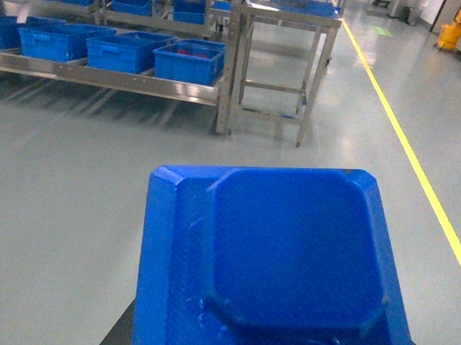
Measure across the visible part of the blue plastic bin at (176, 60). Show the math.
Real size: about 35.7 cm
Endpoints: (155, 57), (216, 67)
Size in the image = sqrt((216 - 155)^2 + (67 - 57)^2) = 62 px
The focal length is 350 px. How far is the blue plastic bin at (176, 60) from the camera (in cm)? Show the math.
Depth = focal length * real size / size in the image = 350 * 35.7 / 62 = 201.5 cm
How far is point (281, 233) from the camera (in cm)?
6.2
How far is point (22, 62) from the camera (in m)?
2.111
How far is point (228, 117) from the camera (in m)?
2.336
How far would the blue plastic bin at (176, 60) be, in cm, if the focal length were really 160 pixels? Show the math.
Depth = focal length * real size / size in the image = 160 * 35.7 / 62 = 92.1 cm
